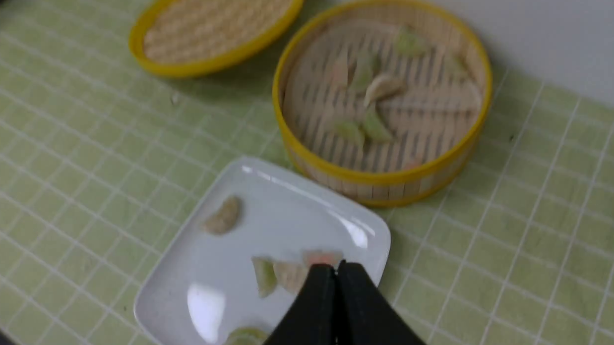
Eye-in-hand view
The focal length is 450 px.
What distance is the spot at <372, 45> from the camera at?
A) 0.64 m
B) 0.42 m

A

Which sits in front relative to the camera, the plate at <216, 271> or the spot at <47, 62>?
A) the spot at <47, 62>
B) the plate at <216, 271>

B

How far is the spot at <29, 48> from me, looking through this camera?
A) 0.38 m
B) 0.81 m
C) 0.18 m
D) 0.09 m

B

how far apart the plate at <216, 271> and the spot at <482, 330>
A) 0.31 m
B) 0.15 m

A

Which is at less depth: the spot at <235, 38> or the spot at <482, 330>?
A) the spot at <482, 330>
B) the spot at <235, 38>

A

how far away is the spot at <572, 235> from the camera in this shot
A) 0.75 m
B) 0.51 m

B

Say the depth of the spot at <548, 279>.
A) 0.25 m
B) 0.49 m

B

